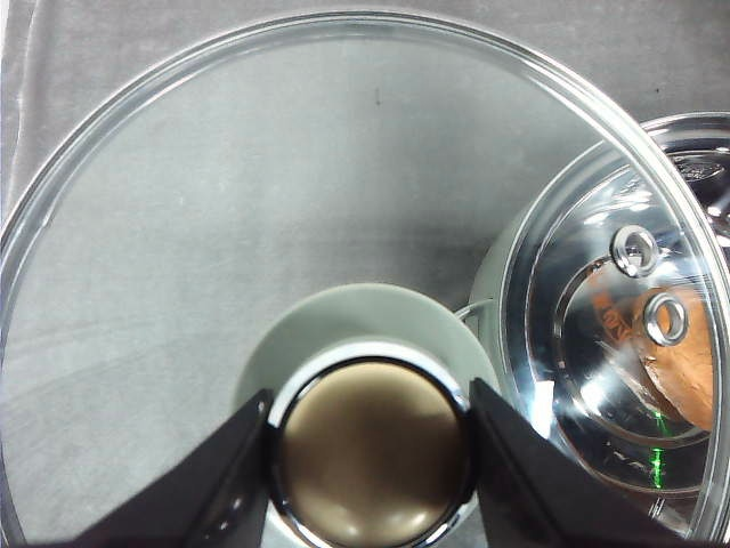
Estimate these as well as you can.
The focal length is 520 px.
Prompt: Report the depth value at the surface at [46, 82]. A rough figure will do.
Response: ~490 mm.

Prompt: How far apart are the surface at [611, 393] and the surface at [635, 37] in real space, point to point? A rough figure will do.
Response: ~314 mm.

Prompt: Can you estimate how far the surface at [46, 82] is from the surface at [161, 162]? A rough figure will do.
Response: ~148 mm.

